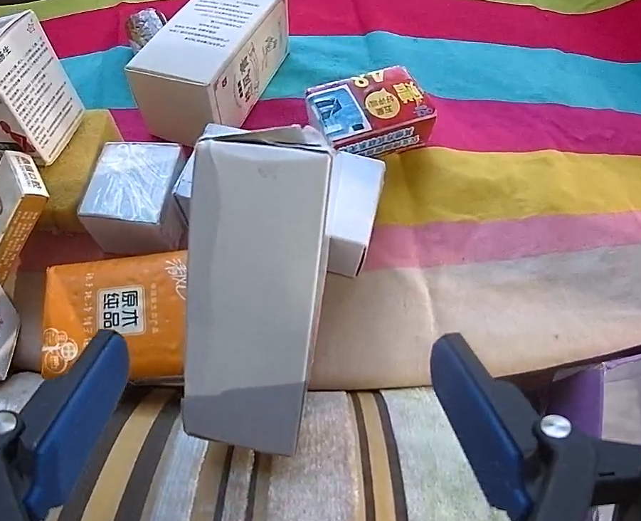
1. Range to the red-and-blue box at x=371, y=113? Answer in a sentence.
Relative to the camera, the red-and-blue box at x=371, y=113 sits at a depth of 20.3 cm.
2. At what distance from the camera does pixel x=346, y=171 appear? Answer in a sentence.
The depth of pixel x=346, y=171 is 18.1 cm.
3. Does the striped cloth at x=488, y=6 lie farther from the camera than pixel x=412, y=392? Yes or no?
yes
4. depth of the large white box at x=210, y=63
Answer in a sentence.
The distance from the camera to the large white box at x=210, y=63 is 18.5 cm.
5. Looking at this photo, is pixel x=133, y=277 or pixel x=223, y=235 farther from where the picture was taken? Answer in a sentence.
For pixel x=133, y=277 versus pixel x=223, y=235, the deeper object is pixel x=133, y=277.
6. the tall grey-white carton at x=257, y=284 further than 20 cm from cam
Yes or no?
no
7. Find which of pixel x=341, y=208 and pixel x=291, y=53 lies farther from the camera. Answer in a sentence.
Between pixel x=341, y=208 and pixel x=291, y=53, the greater distance from the camera belongs to pixel x=291, y=53.
